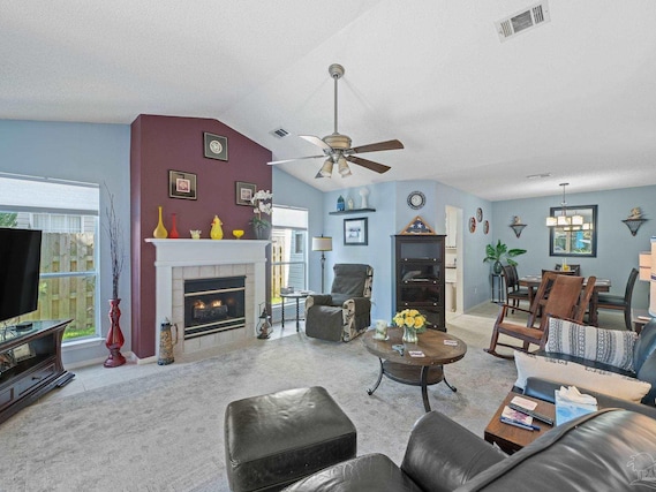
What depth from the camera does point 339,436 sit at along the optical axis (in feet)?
5.20

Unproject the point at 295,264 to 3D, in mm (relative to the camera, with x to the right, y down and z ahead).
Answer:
(-625, 355, 5900)

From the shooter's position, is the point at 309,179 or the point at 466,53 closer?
the point at 466,53

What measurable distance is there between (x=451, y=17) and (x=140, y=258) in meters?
3.81

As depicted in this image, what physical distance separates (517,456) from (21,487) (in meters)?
2.57

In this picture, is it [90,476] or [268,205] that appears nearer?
[90,476]

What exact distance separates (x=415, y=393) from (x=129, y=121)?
4.34 meters

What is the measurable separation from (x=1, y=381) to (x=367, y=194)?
4.97 m

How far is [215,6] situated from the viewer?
2.02m

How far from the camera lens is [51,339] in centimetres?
291

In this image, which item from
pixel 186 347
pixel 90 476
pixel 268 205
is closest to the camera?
pixel 90 476

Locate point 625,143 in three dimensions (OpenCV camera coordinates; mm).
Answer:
(3459, -1194, 3663)

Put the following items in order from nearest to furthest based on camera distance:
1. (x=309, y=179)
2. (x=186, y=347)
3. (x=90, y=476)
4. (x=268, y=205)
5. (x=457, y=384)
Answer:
1. (x=90, y=476)
2. (x=457, y=384)
3. (x=186, y=347)
4. (x=268, y=205)
5. (x=309, y=179)

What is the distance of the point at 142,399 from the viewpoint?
271 cm

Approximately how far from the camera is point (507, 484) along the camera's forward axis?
0.53 meters

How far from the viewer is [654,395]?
180 centimetres

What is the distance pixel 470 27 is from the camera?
234 cm

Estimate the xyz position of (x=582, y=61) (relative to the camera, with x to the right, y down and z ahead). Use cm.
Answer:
(202, -146, 249)

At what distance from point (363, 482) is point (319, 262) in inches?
198

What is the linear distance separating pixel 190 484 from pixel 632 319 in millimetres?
6614

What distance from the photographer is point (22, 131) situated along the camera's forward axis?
122 inches

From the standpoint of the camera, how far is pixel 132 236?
12.3ft

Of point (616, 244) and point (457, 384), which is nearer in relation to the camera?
point (457, 384)
